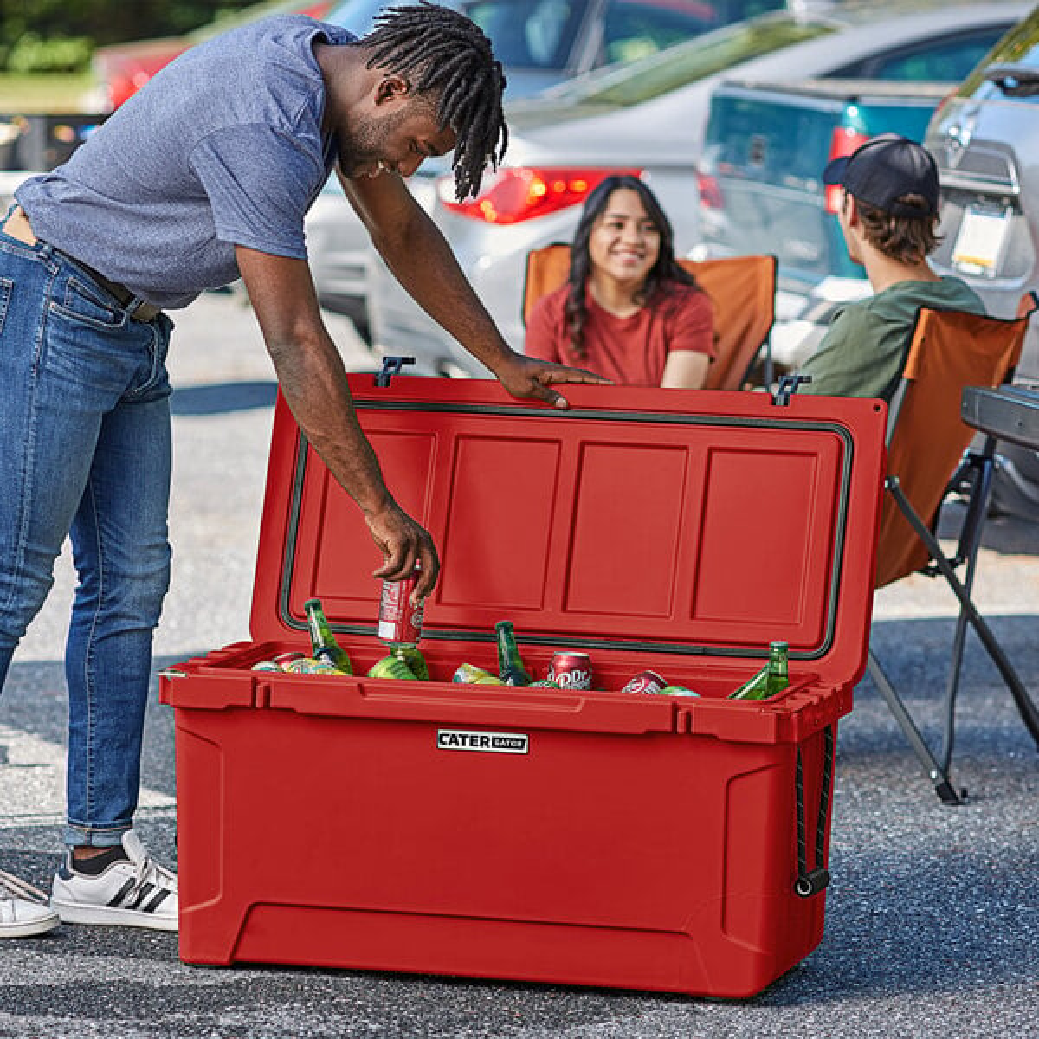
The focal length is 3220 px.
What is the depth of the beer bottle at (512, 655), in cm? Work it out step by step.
Opposite edges: (498, 622), (520, 687)
Real span ≈ 13.1 cm
Span in the image = √((520 - 498)² + (687 - 622)²) = 69 px
Depth = focal length · real span / span in the image = 3220 · 13.1 / 69 = 611.3 cm
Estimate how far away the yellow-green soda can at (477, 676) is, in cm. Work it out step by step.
Opposite edges: (452, 679), (502, 682)
Real span ≈ 9.4 cm
Span in the image = √((502 - 452)² + (682 - 679)²) = 50 px
Depth = focal length · real span / span in the image = 3220 · 9.4 / 50 = 605.4 cm
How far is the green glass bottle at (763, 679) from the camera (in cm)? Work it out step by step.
Opposite edges: (786, 642), (739, 700)
Real span ≈ 13.4 cm
Span in the image = √((786 - 739)² + (700 - 642)²) = 75 px
Depth = focal length · real span / span in the image = 3220 · 13.4 / 75 = 575.3 cm
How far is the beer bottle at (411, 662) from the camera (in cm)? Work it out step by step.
Opposite edges: (392, 644), (429, 679)
Real span ≈ 9.6 cm
Span in the image = √((429 - 392)² + (679 - 644)²) = 51 px
Depth = focal length · real span / span in the image = 3220 · 9.6 / 51 = 606.1 cm
